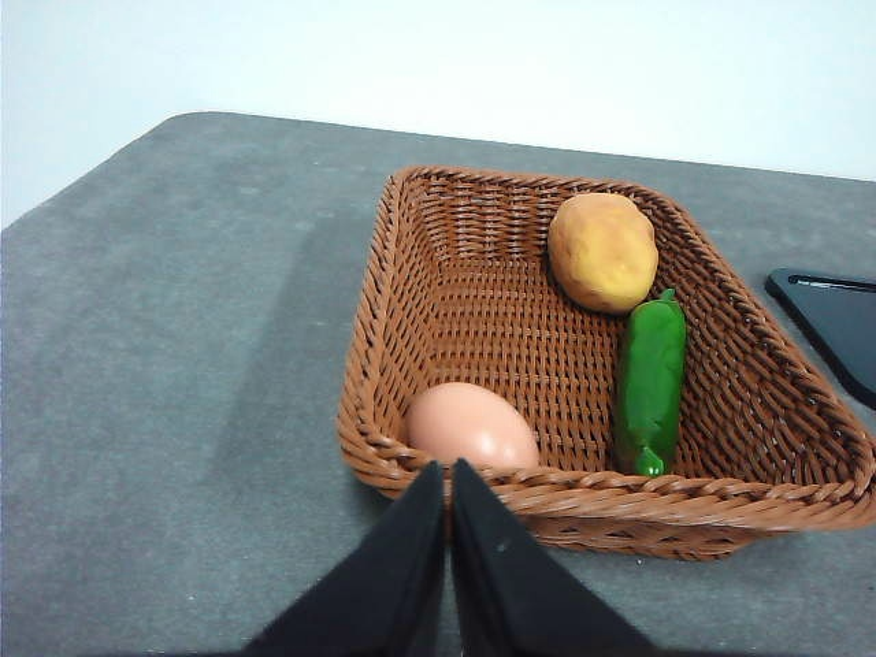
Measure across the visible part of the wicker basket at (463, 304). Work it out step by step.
Physical size ≈ 19.3 cm
Edge pixels: (352, 341), (828, 386)
Apparent size = √((828 - 352)² + (386 - 341)²) = 478 px
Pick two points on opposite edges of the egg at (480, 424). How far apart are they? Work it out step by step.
Physical size ≈ 4.8 cm
Edge pixels: (406, 420), (528, 427)
Apparent size = √((528 - 406)² + (427 - 420)²) = 122 px
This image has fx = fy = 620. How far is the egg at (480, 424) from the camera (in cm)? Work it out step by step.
Distance = focal length × physical size / apparent size = 620 × 4.8 / 122 = 24.4 cm
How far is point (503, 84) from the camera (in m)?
0.672
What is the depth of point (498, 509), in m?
0.099
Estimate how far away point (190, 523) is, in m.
0.243
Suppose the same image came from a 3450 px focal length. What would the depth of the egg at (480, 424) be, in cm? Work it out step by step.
Distance = focal length × physical size / apparent size = 3450 × 4.8 / 122 = 135.7 cm
